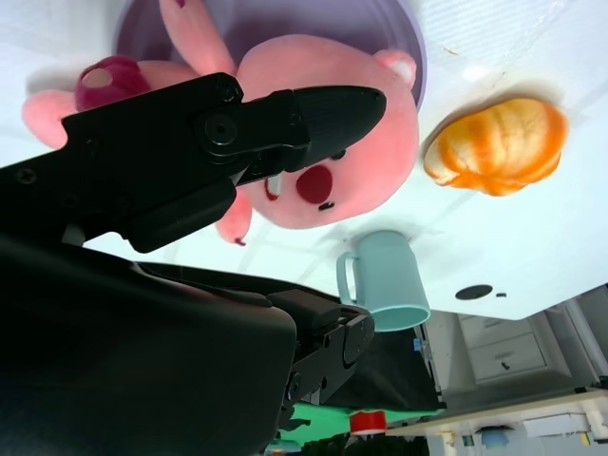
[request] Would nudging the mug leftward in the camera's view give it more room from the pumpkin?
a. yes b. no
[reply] a. yes
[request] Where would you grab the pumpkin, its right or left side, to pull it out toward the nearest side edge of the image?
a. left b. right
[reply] b. right
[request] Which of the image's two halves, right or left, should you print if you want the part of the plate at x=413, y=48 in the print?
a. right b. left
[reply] a. right
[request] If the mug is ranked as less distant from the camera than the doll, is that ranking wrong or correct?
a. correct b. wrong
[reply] b. wrong
